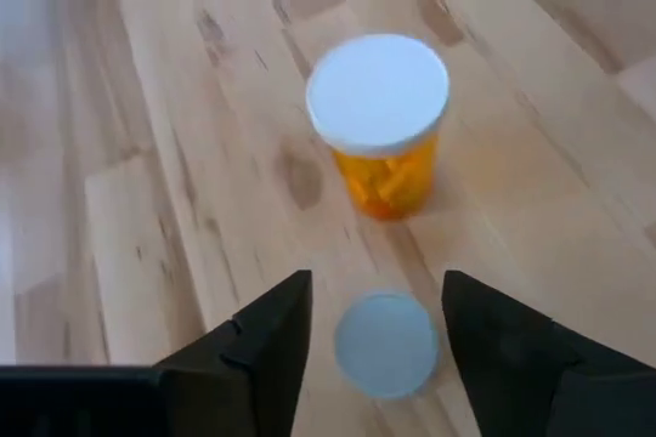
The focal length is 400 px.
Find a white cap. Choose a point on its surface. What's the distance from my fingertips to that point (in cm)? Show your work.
Where the fingertips would meet: pixel (385, 290), depth ≈ 11.0 cm
White cap: pixel (377, 91), depth ≈ 12.3 cm
Forward = object depth - fingertip depth = 12.3 - 11.0 = 1.3 cm
Right of the fingertips ≈ -0.1 cm
Down from the fingertips ≈ -6.0 cm
Total distance = √(forward² + right² + down²) = √(1.3² + (-0.1)² + (-6.0)²) = 6.1 cm
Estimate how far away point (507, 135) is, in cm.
18.2
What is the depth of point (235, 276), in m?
0.176
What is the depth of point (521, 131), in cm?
18.2
